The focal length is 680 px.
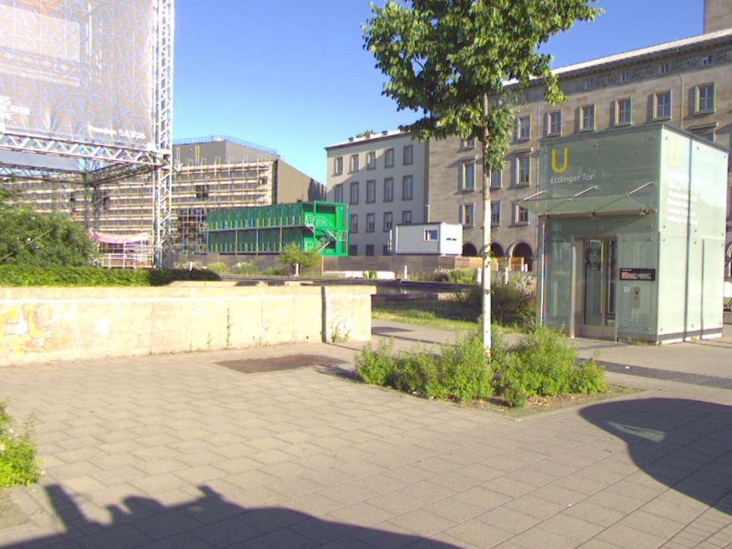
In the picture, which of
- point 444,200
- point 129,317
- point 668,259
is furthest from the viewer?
point 444,200

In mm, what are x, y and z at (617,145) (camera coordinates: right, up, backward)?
(5192, 2551, -13963)

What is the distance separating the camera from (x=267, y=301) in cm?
1073

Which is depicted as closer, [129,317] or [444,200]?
[129,317]

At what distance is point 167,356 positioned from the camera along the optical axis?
30.1 feet

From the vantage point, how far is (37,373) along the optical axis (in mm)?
7681

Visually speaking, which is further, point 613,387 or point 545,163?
point 545,163

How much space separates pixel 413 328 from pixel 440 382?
708cm

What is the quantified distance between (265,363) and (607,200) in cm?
854

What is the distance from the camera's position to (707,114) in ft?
182

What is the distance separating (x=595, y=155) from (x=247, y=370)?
9.30 m

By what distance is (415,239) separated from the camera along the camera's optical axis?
213ft

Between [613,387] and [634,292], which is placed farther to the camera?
[634,292]

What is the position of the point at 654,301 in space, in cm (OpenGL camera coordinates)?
(569, -51, -1335)

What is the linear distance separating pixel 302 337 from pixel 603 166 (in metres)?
7.42

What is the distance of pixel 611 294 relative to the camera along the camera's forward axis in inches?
637

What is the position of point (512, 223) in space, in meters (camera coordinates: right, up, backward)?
(15.19, 5.08, -70.03)

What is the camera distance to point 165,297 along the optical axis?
31.4 ft

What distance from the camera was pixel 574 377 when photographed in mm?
7857

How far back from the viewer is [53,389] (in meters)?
6.79

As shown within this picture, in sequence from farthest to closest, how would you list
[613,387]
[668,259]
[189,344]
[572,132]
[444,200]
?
[444,200] → [572,132] → [668,259] → [189,344] → [613,387]

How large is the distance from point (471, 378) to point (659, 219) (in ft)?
25.9

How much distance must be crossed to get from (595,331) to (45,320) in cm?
1105
